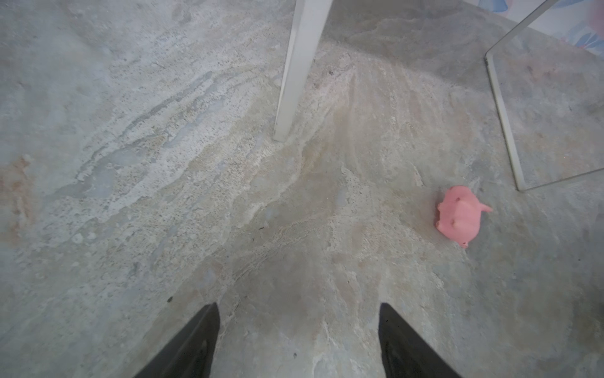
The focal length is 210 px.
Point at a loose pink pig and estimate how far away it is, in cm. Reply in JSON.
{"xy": [459, 217], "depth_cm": 18.0}
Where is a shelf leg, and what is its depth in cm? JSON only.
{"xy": [299, 72], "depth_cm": 12.4}
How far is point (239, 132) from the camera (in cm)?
18.6
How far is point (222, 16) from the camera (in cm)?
22.1
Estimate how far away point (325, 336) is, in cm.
15.3
